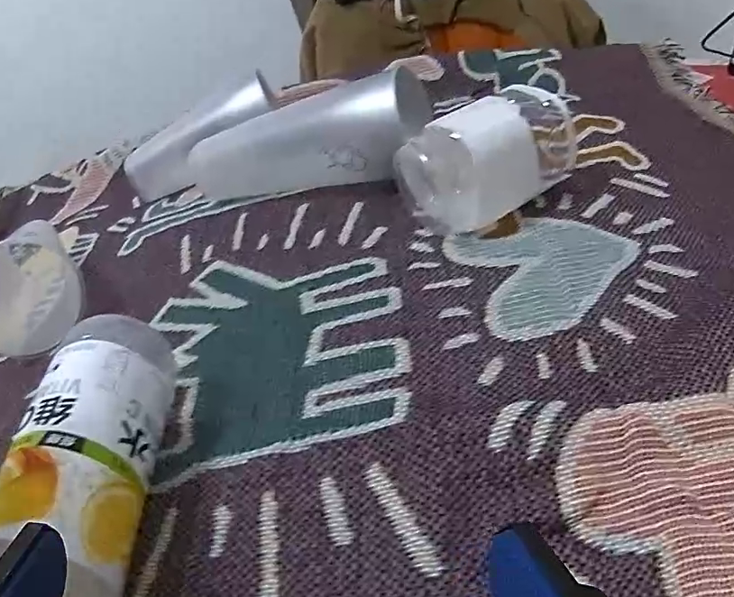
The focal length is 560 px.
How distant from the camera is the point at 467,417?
0.210 metres

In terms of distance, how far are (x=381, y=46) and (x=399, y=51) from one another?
3.7cm

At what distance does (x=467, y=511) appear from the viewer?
185 millimetres

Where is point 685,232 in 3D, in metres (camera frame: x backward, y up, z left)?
(-0.282, 0.043, -0.185)

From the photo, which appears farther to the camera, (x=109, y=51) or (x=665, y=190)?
(x=109, y=51)

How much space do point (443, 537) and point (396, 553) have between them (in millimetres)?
17

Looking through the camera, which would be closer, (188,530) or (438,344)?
(188,530)

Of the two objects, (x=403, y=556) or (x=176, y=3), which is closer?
(x=403, y=556)

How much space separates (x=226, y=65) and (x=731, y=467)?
179.6 centimetres

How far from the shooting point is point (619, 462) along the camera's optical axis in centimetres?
18.0

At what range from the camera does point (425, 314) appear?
0.277 m

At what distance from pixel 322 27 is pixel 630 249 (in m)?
0.899

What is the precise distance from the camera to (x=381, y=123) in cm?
34.5

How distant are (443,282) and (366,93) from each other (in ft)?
0.470

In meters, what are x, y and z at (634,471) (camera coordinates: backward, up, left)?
(-0.176, -0.057, -0.098)

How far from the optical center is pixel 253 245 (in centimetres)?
37.4

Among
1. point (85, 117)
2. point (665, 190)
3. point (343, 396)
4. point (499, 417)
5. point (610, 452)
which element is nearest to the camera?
point (610, 452)

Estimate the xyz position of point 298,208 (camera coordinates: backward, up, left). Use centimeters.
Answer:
(-40.4, 6.6, 4.9)

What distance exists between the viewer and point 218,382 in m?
0.269

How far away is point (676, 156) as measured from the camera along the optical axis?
35.1cm

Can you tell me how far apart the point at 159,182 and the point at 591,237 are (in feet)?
1.237

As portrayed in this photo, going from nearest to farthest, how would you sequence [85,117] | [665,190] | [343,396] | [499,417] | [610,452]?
1. [610,452]
2. [499,417]
3. [343,396]
4. [665,190]
5. [85,117]

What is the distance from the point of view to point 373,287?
30.4cm
